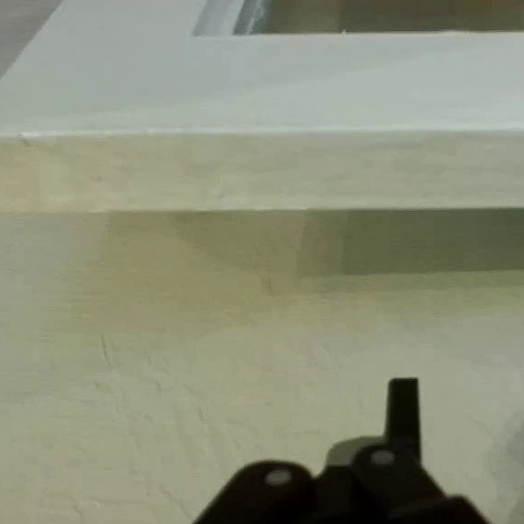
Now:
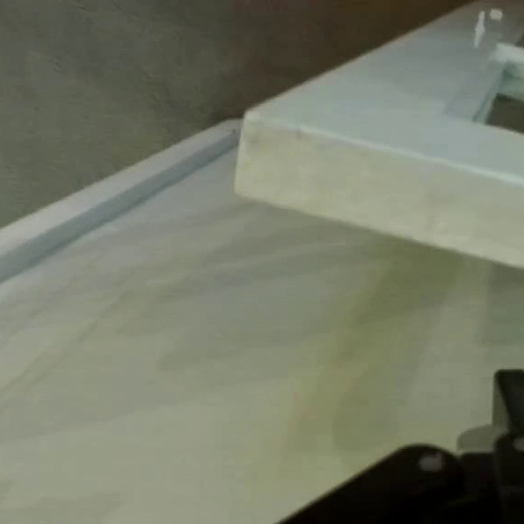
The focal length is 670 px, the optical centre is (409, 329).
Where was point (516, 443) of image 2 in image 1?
on the gripper
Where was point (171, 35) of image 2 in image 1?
out of view
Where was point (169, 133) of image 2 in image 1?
out of view
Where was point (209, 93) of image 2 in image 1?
out of view
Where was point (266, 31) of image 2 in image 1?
out of view
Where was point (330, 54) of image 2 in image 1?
out of view
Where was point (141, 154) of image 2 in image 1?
out of view
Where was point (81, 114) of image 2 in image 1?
out of view
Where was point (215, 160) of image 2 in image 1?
out of view
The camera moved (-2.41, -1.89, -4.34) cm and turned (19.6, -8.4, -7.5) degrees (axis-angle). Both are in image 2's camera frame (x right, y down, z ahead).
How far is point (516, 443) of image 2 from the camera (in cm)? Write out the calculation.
Same point in image 1: it moves with the camera, so can't triangulate
Depth ~ 12.8 cm
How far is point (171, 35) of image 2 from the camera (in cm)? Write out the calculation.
Same point in image 1: out of view, so can't triangulate
Depth ~ 115.6 cm
